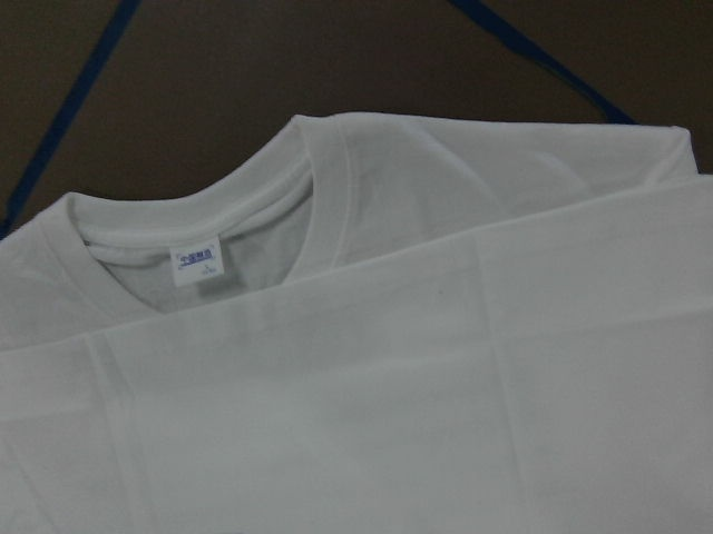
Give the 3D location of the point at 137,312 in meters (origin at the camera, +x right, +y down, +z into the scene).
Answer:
(-0.135, 0.029, 0.316)

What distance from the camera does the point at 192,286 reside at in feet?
1.02

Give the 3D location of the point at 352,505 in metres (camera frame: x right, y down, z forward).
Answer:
(-0.003, 0.150, 0.320)

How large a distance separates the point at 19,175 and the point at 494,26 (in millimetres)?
293

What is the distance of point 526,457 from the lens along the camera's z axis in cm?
30.5

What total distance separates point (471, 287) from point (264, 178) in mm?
136

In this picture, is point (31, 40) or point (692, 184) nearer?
point (692, 184)

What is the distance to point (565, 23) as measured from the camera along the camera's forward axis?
27.1cm

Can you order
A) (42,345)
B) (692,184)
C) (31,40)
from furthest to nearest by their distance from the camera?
(42,345) > (31,40) > (692,184)

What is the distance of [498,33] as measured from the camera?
27.6 cm

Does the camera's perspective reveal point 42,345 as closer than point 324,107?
No

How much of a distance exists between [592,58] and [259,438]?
29.1 cm

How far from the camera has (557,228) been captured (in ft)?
0.94

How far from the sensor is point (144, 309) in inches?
12.42

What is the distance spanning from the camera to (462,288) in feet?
0.97

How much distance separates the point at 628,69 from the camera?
271 millimetres

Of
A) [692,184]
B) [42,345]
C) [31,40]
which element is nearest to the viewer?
[692,184]

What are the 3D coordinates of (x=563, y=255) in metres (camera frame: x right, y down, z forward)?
(0.115, -0.006, 0.288)

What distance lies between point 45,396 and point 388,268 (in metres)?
0.24

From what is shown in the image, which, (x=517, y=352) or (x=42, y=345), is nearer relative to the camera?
(x=517, y=352)

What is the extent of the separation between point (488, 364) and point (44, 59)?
0.32 metres

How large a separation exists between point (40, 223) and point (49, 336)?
0.236 feet

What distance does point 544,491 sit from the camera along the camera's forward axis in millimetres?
306
